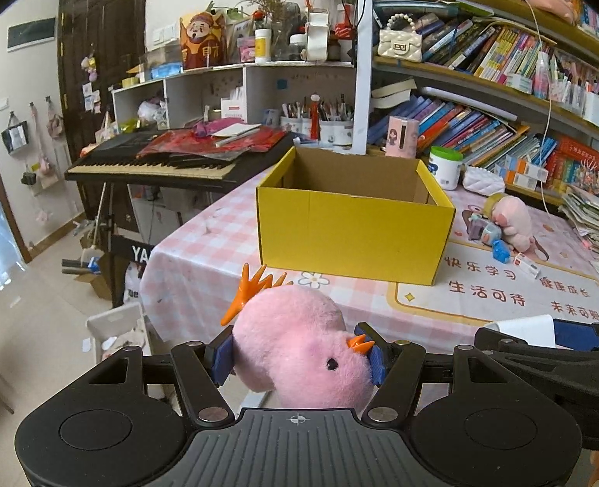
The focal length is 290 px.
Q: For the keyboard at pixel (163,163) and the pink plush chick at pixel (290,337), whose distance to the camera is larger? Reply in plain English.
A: The keyboard is the more distant one.
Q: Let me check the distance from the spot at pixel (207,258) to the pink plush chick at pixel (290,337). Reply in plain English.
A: About 13.1 inches.
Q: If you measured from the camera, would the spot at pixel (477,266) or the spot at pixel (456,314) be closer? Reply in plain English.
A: The spot at pixel (456,314) sits closer.
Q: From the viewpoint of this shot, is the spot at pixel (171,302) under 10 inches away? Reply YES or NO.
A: NO
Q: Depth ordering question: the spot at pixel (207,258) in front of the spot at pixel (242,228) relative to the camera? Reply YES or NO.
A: YES
